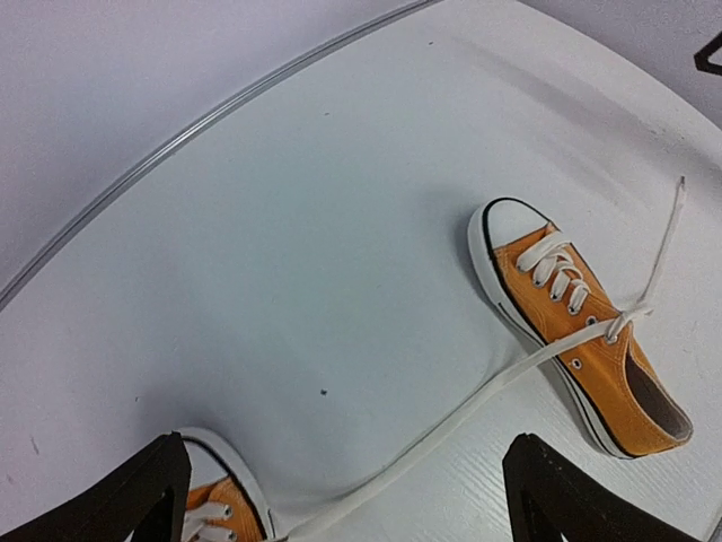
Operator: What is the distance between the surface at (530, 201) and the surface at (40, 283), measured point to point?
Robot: 55.6 cm.
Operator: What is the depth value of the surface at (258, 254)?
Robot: 34.5 cm.
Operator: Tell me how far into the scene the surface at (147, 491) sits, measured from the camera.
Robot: 7.2 cm.
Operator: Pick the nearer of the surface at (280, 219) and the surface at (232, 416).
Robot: The surface at (232, 416).
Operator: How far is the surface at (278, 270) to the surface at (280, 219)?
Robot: 5.4 cm.
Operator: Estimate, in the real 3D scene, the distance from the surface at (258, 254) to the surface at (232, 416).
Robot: 14.5 cm.
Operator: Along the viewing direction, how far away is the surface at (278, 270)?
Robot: 33.6 cm.
